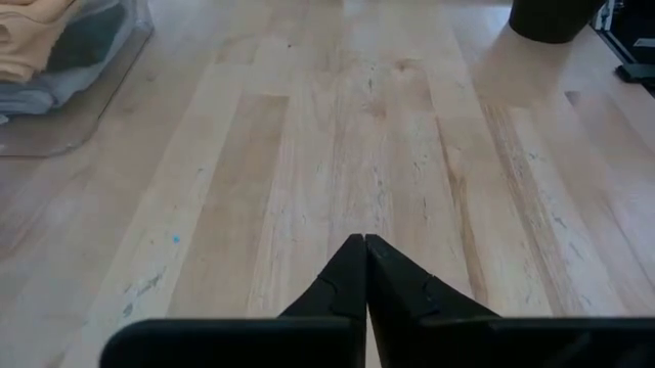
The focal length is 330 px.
With 10 cm more along my pointing direction, would I still be short of the grey cloth at (37,96)?
A. No B. Yes
B. Yes
So is the grey cloth at (37,96) left of the fingers, or right of them?
A. left B. right
A. left
Is the grey cloth at (37,96) higher or lower than the gripper's aim point in the wrist camera, and by what distance?
A. up: 3.3 cm B. down: 3.3 cm
A. up: 3.3 cm
